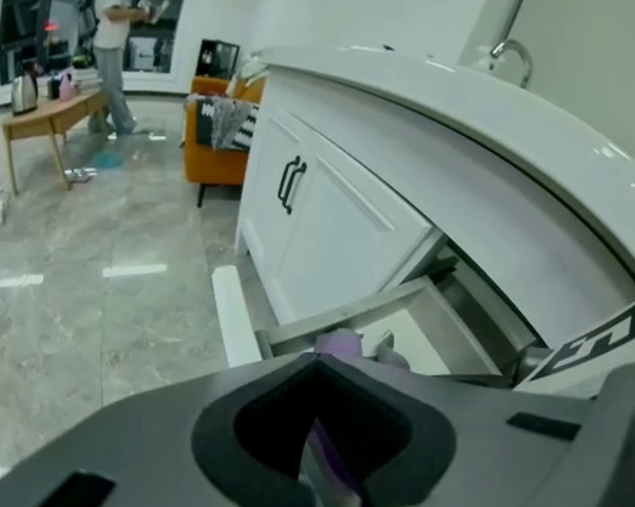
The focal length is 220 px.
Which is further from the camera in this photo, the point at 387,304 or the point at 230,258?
the point at 230,258

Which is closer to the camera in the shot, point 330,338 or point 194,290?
point 330,338

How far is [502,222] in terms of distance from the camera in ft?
0.512

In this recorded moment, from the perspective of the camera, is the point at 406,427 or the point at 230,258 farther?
the point at 230,258

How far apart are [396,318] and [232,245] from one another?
2.804 feet

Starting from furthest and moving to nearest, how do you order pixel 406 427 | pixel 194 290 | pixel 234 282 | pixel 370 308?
1. pixel 194 290
2. pixel 370 308
3. pixel 234 282
4. pixel 406 427

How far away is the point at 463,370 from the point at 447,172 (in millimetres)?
235

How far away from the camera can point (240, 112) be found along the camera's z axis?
0.809 m

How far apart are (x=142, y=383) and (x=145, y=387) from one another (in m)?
0.016

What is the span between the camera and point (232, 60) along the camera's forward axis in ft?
8.263

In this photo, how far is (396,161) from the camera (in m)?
0.241

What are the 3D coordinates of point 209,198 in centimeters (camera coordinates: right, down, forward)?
(-62.5, -32.0, 116.0)

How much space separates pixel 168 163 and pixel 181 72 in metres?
2.851

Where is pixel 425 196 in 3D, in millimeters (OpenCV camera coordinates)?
(117, -61, 218)

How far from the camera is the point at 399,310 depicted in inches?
11.18

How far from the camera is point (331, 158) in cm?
33.7

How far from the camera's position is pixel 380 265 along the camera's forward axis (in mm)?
282

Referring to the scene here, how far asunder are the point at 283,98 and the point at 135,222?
35.42 inches

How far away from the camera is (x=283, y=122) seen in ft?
1.516

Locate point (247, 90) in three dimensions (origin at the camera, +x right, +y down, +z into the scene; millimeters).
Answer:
(-518, -1206, 1330)

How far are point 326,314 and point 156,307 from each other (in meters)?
0.720

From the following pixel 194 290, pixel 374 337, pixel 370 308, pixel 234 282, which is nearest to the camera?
pixel 234 282

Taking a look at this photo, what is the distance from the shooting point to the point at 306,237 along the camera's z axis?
0.433 meters
